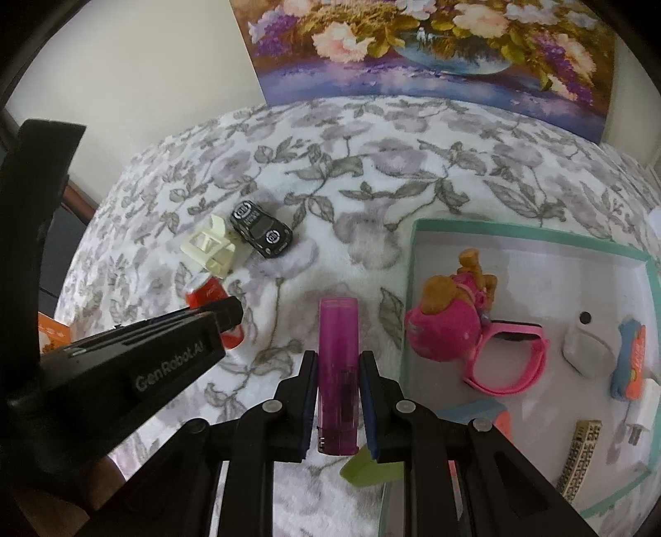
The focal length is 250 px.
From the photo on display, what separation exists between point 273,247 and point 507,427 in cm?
21.9

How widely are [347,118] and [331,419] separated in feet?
1.113

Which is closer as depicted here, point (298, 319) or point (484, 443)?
point (484, 443)

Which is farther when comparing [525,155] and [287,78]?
[287,78]

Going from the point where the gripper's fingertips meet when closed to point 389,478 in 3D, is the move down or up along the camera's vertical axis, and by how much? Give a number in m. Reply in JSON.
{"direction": "down", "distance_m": 0.061}

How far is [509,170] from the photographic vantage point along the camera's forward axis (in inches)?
7.87

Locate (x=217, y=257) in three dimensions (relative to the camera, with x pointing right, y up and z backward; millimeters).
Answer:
(-104, 29, -207)

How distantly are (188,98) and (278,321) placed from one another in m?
0.543

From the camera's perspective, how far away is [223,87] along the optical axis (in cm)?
34.1

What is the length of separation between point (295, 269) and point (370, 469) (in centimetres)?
16.0

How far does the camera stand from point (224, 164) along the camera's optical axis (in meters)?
0.303

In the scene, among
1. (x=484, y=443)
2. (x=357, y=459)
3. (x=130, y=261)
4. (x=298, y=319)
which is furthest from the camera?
(x=130, y=261)

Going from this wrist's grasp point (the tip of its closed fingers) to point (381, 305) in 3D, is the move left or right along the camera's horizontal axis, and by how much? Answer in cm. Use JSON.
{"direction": "right", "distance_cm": 3.3}

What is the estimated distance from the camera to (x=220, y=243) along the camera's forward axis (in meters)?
0.214

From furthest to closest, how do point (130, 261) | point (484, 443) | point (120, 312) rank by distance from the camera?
point (130, 261), point (120, 312), point (484, 443)

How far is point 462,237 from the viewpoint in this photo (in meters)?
0.174

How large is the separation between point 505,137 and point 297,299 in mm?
313

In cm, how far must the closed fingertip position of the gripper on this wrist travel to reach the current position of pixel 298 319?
7.1

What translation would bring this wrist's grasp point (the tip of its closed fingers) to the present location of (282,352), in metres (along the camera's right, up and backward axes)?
(-0.041, -0.010, -0.056)

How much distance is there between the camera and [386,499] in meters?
0.119

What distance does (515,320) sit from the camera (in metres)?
0.151

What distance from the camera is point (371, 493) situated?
0.435 ft

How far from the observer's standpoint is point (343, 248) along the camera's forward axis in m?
0.207

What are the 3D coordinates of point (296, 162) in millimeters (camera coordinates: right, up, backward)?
(-44, 147, -263)

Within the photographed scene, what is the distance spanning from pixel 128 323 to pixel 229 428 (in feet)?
0.906

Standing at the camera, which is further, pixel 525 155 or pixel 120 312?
pixel 120 312

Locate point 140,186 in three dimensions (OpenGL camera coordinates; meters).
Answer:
(-0.399, 0.215, -0.375)
